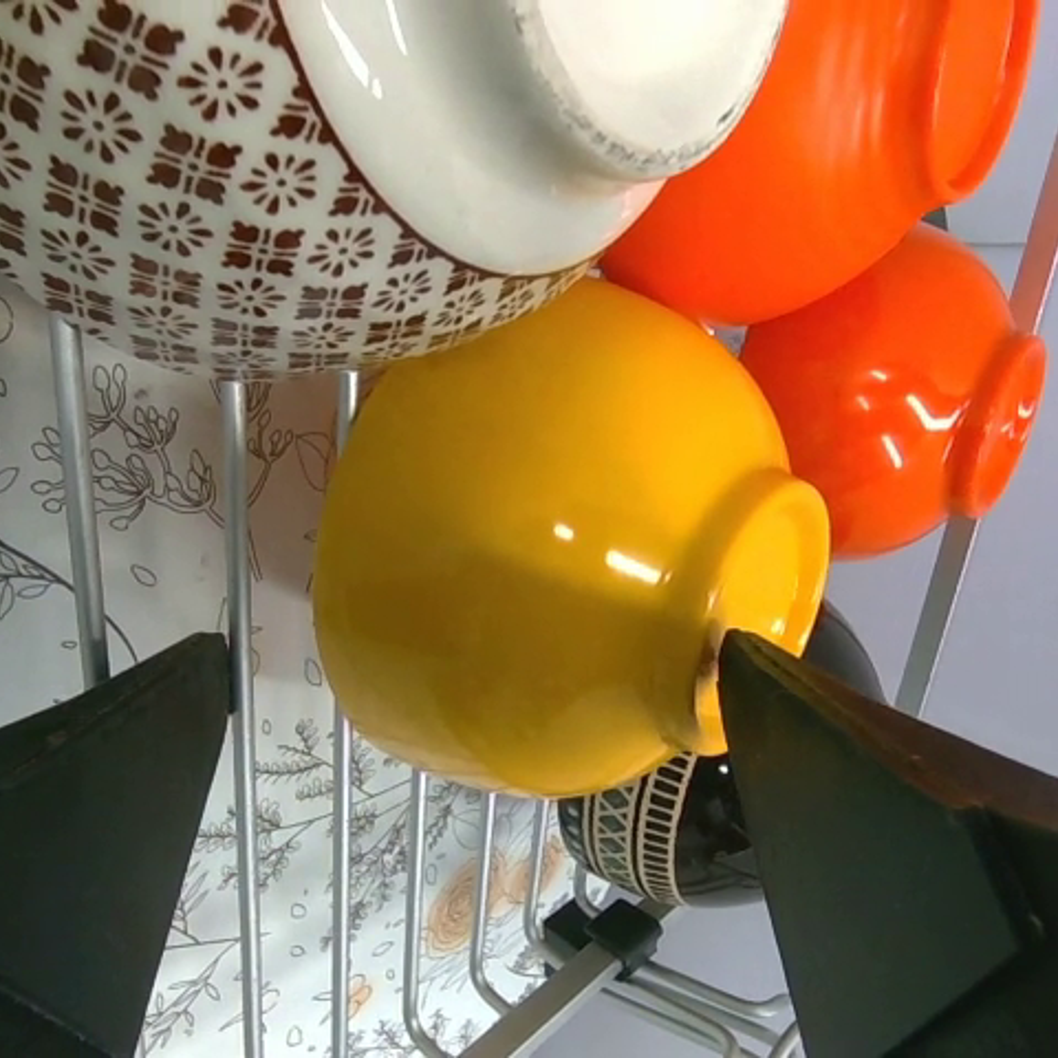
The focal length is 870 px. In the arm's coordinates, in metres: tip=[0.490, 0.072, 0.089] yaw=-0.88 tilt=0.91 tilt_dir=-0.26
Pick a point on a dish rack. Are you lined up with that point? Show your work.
Dish rack: pixel (724, 1023)
Where the gripper would land if lowered vertically: (473, 650)
Gap right in the image: about 0.076 m
Gap up in the image: about -0.141 m
Image right, in the arm's axes = (cos(yaw), sin(yaw)) = (cos(-0.88), sin(-0.88)) = (0.637, -0.771)
Image up, in the arm's axes = (-sin(yaw), cos(yaw)) = (0.771, 0.637)
Move = gap right * image right + gap up * image up = 0.076 * (0.637, -0.771) + (-0.141) * (0.771, 0.637) = (-0.060, -0.148) m
Goal = tip + move = (0.490, 0.072) + (-0.060, -0.148) = (0.430, -0.076) m
Distance to move = sqrt((-0.060)^2 + (-0.148)^2) = 0.160 m
Lined up (within 0.02 m)? 0.160 >= 0.02, so no
